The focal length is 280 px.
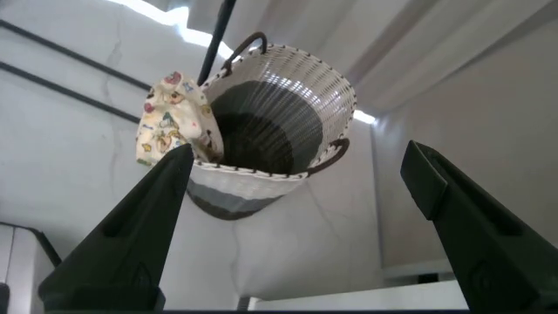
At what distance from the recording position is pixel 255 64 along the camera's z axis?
722 mm

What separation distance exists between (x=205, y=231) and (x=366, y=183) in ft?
2.568

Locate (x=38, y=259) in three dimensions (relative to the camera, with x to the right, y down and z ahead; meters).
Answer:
(-0.423, 0.182, 0.493)

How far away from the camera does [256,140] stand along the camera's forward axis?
1.024 m

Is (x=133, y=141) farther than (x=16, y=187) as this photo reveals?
Yes

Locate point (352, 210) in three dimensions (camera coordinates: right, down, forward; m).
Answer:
(0.325, 0.229, 1.209)

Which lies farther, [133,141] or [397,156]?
[397,156]

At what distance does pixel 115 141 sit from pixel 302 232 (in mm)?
712

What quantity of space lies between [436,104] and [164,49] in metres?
1.174

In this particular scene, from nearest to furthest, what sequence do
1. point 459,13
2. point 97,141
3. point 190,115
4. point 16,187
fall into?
point 190,115, point 16,187, point 97,141, point 459,13

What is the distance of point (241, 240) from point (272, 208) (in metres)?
0.170

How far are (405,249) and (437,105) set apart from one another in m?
0.636

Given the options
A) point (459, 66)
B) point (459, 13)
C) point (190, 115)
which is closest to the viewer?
point (190, 115)

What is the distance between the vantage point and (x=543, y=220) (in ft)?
2.543

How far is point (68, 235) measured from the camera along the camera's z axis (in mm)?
734

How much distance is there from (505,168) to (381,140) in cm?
57.2

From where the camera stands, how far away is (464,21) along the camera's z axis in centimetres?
103.1

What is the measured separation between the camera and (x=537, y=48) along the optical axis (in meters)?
0.966

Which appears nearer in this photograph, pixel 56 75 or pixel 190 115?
pixel 190 115

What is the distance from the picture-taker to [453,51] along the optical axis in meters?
1.132

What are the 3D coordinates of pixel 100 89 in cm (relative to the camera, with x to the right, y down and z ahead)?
(-58.9, -22.6, 93.2)

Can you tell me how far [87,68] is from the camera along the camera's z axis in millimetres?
938

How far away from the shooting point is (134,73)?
101.5cm
